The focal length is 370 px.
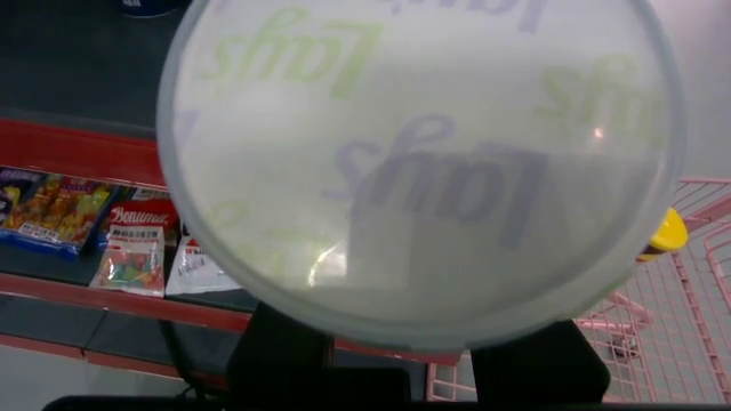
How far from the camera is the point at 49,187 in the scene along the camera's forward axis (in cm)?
71.1

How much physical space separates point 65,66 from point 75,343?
0.945m

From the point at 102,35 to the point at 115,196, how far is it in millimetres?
451

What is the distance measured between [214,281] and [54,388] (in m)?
0.720

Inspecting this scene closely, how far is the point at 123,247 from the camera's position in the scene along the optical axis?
0.656 meters

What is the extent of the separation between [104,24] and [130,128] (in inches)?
6.09

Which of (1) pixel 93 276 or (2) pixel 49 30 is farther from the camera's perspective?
(1) pixel 93 276

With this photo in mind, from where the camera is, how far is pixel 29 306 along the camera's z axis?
1015 millimetres

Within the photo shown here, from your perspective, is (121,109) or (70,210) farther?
(70,210)

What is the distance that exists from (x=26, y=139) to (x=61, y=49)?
0.339 feet

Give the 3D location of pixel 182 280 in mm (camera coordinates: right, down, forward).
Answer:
(-310, 124, 642)

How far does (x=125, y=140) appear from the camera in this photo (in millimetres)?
274

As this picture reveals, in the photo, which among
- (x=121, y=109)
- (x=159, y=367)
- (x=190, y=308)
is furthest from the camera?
(x=159, y=367)

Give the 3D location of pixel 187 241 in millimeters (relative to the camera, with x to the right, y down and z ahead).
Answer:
(-309, 60, 660)

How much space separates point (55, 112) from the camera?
0.937 feet

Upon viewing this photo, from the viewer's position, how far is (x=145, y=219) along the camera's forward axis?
0.666 m

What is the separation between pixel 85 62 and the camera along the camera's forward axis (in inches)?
12.72

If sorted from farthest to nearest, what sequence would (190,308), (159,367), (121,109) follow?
(159,367) → (190,308) → (121,109)

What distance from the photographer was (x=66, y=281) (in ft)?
2.122

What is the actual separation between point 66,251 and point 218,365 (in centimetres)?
48.3

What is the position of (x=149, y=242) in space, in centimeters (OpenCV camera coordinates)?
(-37.1, 6.1, 65.0)

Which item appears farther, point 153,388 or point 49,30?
point 153,388

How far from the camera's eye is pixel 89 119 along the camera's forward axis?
0.283 metres
